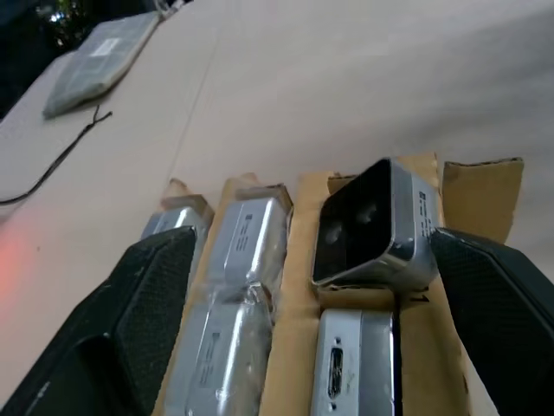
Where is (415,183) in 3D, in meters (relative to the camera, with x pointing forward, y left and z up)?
(0.111, -0.045, 0.008)

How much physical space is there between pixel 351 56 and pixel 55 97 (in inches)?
14.07

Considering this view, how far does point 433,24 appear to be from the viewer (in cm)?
25.4

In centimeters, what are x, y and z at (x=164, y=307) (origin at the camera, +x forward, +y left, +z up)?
(7.6, 2.5, -2.2)

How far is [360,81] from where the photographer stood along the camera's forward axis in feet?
0.809

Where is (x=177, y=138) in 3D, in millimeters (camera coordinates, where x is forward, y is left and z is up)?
(291, 85, 60)

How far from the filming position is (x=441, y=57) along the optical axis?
0.228 metres

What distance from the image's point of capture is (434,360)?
0.315ft

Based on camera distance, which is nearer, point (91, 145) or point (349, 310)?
point (349, 310)

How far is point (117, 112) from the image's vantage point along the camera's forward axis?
37.8 centimetres

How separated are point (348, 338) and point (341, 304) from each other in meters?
0.014

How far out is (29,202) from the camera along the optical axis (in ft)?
1.059

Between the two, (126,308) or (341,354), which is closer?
(126,308)

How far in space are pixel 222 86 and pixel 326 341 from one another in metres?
0.273

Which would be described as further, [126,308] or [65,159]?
[65,159]

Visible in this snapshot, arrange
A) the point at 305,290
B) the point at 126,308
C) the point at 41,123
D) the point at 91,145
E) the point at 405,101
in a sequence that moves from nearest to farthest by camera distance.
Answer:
1. the point at 126,308
2. the point at 305,290
3. the point at 405,101
4. the point at 91,145
5. the point at 41,123

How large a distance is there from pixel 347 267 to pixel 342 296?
1.1 cm

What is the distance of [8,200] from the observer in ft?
1.102

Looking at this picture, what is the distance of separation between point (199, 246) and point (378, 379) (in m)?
0.094

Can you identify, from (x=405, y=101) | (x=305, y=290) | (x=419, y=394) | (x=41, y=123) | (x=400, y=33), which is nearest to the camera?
(x=419, y=394)

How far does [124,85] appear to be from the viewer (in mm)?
418

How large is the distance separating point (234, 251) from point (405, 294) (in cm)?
6.4

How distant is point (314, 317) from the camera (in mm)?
113
